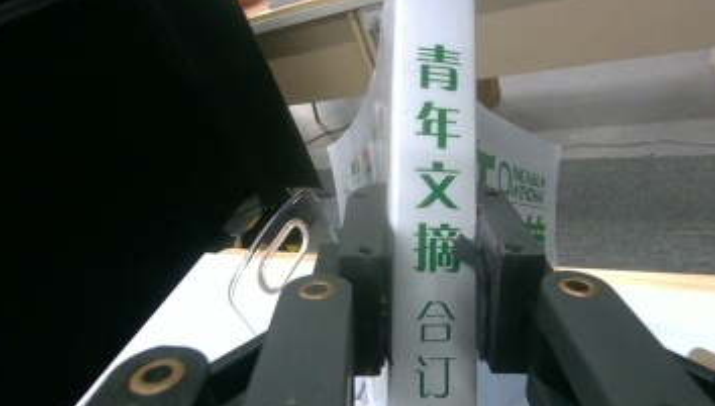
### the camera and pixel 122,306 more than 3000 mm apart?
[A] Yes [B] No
[B]

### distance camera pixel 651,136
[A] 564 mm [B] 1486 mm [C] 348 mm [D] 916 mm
[B]

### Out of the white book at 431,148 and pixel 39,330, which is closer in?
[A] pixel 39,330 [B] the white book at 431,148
[B]

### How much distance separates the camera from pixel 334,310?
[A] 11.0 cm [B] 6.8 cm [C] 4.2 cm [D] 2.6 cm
[B]

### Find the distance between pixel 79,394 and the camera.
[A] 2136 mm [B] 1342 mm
[B]

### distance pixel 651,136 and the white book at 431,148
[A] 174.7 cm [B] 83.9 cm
[A]

